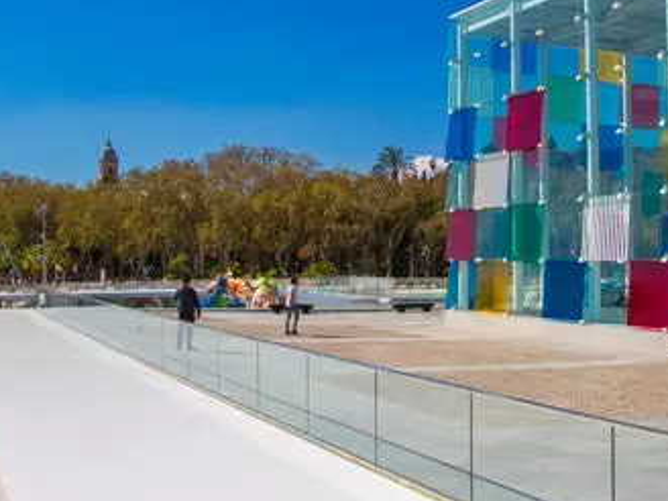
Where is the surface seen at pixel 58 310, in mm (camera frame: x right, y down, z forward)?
(-9286, 1998, 33103)

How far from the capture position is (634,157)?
31.4 metres

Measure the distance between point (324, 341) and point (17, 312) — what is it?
18974 mm

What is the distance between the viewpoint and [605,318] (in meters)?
28.4

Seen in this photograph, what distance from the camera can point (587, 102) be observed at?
29.3m

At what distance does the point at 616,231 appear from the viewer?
89.3ft

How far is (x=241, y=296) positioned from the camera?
46.9 metres

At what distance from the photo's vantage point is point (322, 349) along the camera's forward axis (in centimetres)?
2358

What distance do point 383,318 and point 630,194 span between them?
1474cm

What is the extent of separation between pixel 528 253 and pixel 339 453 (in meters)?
21.2

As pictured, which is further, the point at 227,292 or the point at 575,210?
the point at 227,292

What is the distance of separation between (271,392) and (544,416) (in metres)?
6.39

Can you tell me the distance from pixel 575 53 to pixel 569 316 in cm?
968

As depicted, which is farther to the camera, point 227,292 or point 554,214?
point 227,292

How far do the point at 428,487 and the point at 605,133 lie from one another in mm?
24428

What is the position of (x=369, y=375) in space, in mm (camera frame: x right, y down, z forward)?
(374, 1297, 10171)

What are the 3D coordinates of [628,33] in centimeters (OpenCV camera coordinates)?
(1044, -768, 3356)

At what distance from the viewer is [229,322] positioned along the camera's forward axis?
3413cm

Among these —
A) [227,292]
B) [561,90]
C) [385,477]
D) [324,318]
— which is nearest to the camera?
[385,477]

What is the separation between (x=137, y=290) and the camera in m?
64.9

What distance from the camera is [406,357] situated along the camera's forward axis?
73.3 feet

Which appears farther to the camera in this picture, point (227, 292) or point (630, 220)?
point (227, 292)

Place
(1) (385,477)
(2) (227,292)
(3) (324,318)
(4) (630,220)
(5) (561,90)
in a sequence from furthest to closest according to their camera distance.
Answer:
(2) (227,292)
(3) (324,318)
(5) (561,90)
(4) (630,220)
(1) (385,477)
